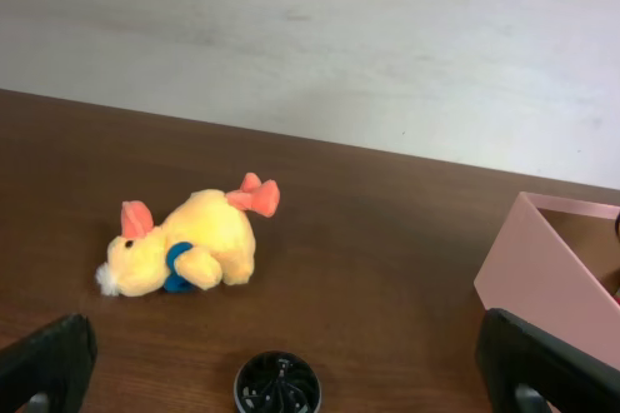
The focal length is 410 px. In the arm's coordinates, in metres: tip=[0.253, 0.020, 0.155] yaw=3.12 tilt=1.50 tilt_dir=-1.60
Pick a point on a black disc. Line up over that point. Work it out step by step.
Black disc: at (278, 386)
Spot straight below the gripper: below the image
Offset right in the image ~ 0.015 m
Offset up in the image ~ 0.081 m
Image right, in the arm's axes = (cos(yaw), sin(yaw)) = (cos(3.12), sin(3.12)) = (-1.000, 0.022)
Image up, in the arm's axes = (-sin(yaw), cos(yaw)) = (-0.022, -1.000)
Move = offset right * image right + offset up * image up = 0.015 * (-1.000, 0.022) + 0.081 * (-0.022, -1.000) = (-0.017, -0.081) m
New position = tip + move = (0.253, 0.020) + (-0.017, -0.081) = (0.236, -0.061) m
Distance to move = sqrt((-0.017)**2 + (-0.081)**2) = 0.083 m
Lined up before moving (within 0.02 m)? 0.083 >= 0.02, so no
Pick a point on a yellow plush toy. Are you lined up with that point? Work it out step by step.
Yellow plush toy: at (185, 254)
Spot straight below the gripper: below the image
Offset right in the image ~ -0.059 m
Offset up in the image ~ 0.169 m
Image right, in the arm's axes = (cos(yaw), sin(yaw)) = (cos(3.12), sin(3.12)) = (-1.000, 0.022)
Image up, in the arm's axes = (-sin(yaw), cos(yaw)) = (-0.022, -1.000)
Move = offset right * image right + offset up * image up = -0.059 * (-1.000, 0.022) + 0.169 * (-0.022, -1.000) = (0.055, -0.170) m
New position = tip + move = (0.253, 0.020) + (0.055, -0.170) = (0.308, -0.150) m
Distance to move = sqrt(0.055**2 + (-0.170)**2) = 0.179 m
Lined up (within 0.02 m)? 0.179 >= 0.02, so no
